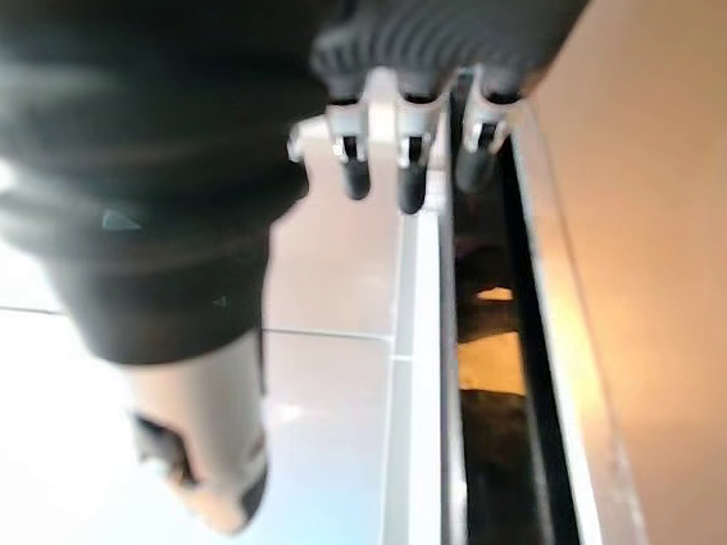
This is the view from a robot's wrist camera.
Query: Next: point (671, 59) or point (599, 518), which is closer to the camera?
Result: Point (599, 518).
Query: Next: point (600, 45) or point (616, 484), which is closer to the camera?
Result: Point (616, 484).
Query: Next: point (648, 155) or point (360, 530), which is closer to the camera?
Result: Point (648, 155).
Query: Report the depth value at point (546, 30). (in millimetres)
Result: Roughly 76 mm.
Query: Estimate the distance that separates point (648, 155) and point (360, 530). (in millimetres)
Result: Roughly 411 mm.
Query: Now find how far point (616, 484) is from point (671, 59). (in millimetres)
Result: Roughly 238 mm.
